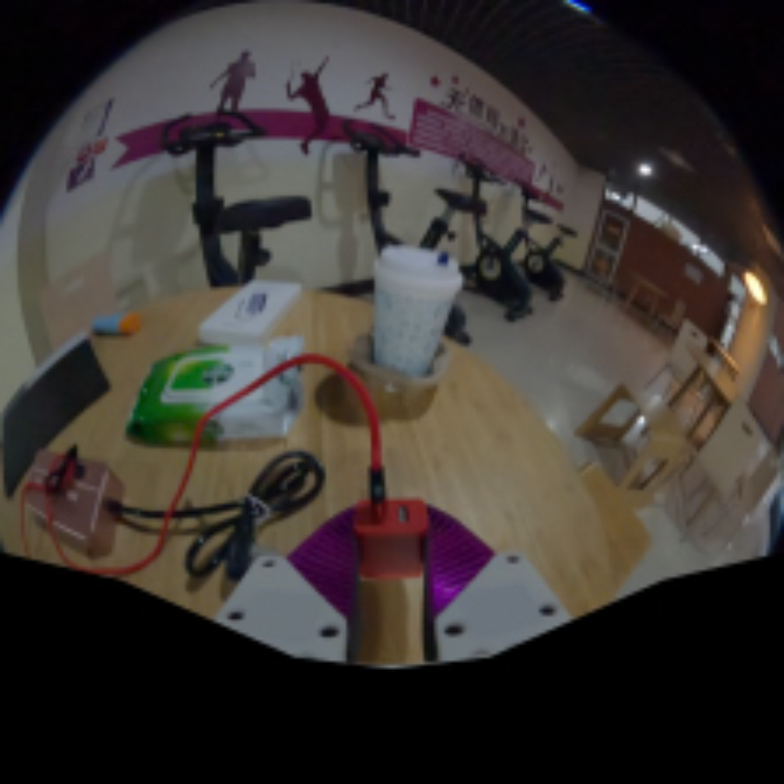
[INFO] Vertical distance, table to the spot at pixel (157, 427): 2.1cm
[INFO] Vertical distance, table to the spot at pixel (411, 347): 6.8cm
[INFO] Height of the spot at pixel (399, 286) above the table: 13.1cm
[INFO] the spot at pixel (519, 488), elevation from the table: 0.0cm
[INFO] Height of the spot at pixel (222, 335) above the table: 1.9cm
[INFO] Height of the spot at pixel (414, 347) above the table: 6.8cm
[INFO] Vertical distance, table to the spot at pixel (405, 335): 8.2cm
